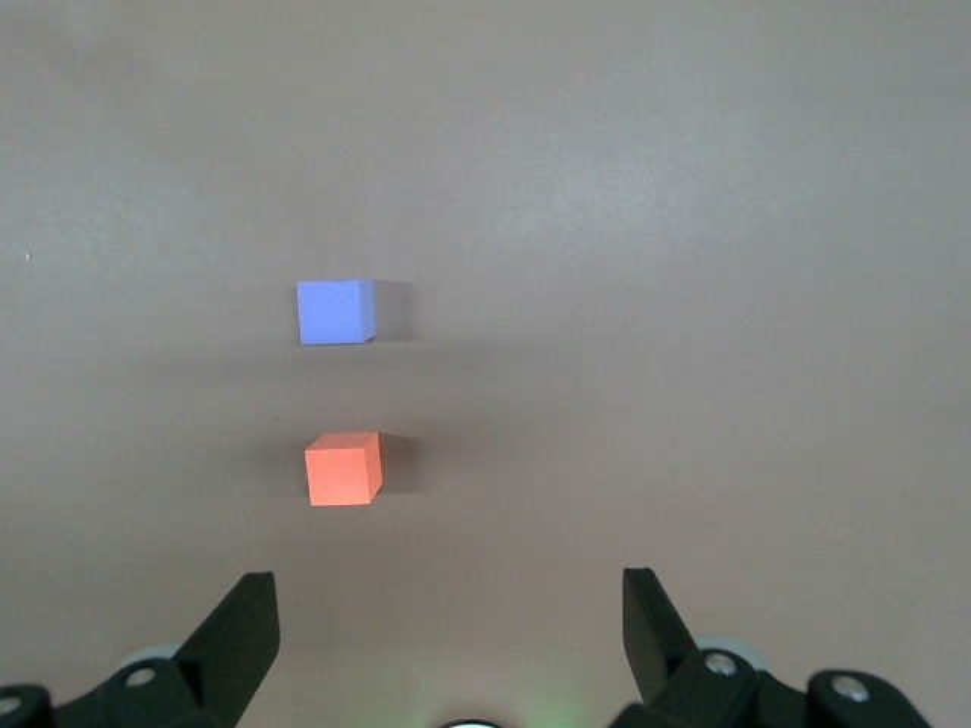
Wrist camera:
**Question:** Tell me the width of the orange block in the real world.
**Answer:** My estimate is 8.1 centimetres.

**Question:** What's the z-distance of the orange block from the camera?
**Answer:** Its depth is about 59.6 centimetres.

